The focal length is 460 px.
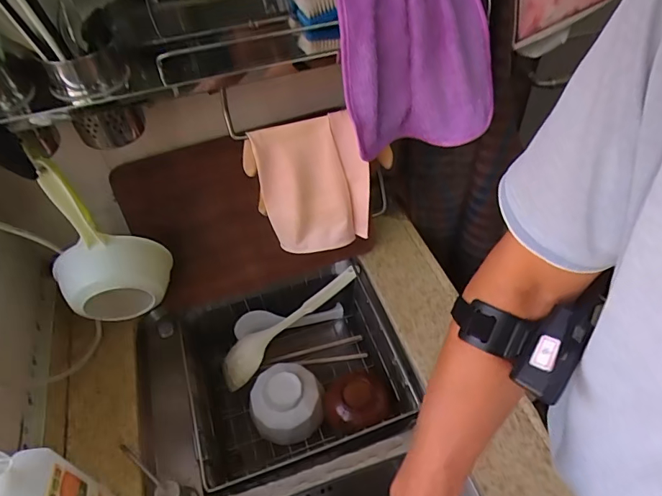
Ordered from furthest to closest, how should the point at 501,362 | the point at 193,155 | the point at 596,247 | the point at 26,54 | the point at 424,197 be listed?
the point at 424,197, the point at 193,155, the point at 26,54, the point at 501,362, the point at 596,247

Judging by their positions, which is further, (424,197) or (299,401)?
(424,197)

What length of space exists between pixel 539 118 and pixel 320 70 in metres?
0.511

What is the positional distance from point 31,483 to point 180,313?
1.255 ft

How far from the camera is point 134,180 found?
65.7 centimetres

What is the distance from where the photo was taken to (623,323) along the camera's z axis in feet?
0.919

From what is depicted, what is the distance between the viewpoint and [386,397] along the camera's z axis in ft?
2.252

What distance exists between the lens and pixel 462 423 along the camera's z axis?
14.74 inches

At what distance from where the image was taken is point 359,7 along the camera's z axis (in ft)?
1.586

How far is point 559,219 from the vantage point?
299 mm

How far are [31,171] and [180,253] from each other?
0.252 metres

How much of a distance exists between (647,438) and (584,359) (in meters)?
0.061

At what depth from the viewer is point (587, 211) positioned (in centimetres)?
28.6

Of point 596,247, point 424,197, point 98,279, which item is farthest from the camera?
point 424,197

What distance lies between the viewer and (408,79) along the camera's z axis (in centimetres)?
53.6

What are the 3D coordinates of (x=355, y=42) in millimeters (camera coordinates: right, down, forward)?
(26, -220, 493)

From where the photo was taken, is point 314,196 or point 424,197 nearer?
point 314,196

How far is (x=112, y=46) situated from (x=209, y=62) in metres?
0.104

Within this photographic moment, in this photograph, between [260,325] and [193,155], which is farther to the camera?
[260,325]

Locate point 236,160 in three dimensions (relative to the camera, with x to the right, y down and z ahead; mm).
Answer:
(-145, -134, 705)

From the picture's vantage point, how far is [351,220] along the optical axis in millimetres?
611

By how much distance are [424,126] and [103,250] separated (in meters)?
0.433

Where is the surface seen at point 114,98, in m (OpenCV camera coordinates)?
(-0.222, -0.154, 0.474)
